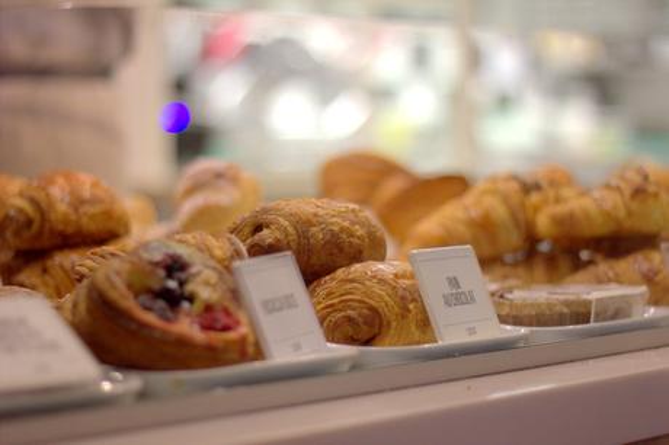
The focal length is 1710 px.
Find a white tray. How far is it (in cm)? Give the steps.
Location: (245, 373)
Edges: (128, 373), (355, 358)
Span in the image = sqrt((355 - 128)^2 + (373 - 358)^2) = 227 px
Physical span: about 13.6 cm
Depth = focal length * physical span / span in the image = 1710 * 13.6 / 227 = 102.4 cm
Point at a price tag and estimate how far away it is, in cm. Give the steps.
Location: (279, 306)
Edges: (256, 258), (303, 354)
Span in the image = sqrt((303 - 256)^2 + (354 - 258)^2) = 107 px
Physical span: about 6.7 cm
Depth = focal length * physical span / span in the image = 1710 * 6.7 / 107 = 107.1 cm
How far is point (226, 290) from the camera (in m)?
1.051
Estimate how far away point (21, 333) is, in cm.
95.3
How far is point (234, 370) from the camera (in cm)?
101.4
